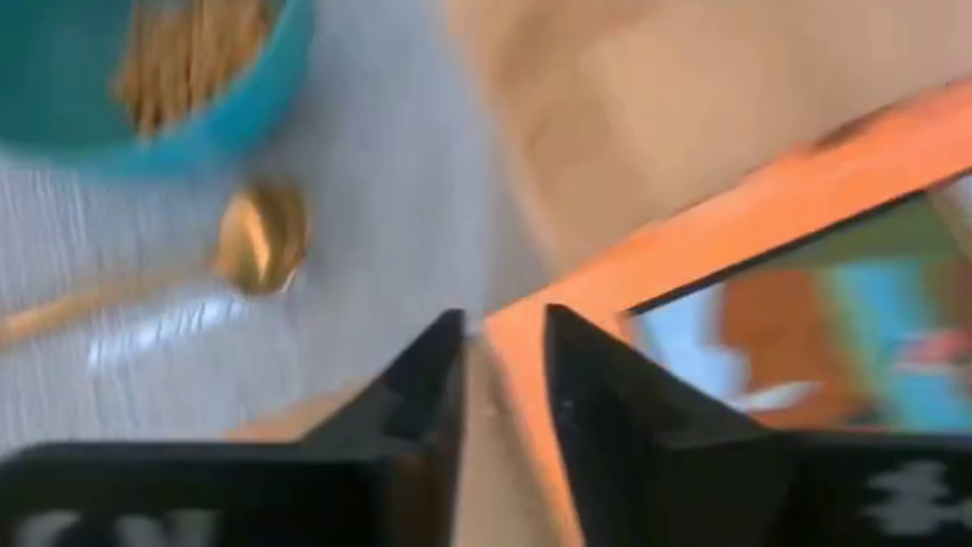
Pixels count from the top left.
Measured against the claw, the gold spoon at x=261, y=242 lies left.
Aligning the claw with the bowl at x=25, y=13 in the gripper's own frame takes 195 millimeters left and 71 millimeters up.
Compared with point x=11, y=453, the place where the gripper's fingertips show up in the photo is higher.
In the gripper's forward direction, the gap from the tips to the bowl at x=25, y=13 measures 157 millimeters.
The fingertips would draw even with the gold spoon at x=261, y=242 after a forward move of 105 millimeters.
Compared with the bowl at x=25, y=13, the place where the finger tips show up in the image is lower.
